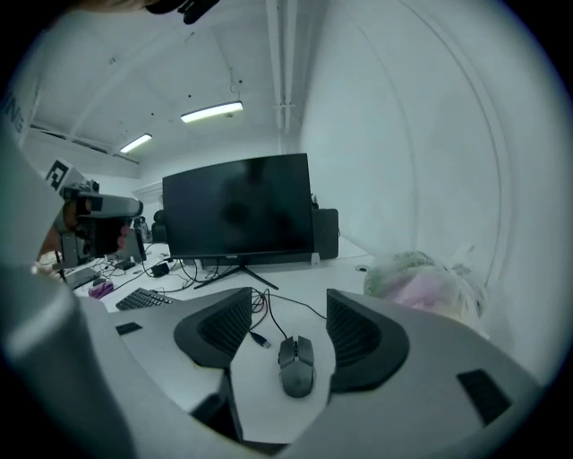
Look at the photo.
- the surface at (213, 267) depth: 626 millimeters
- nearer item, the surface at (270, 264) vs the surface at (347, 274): the surface at (347, 274)
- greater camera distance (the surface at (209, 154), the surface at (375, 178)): the surface at (209, 154)
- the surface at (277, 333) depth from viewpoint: 267 millimeters
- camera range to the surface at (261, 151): 2950 millimeters
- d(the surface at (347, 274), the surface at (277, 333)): 356 millimeters
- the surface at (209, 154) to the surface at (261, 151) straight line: 1393 millimeters
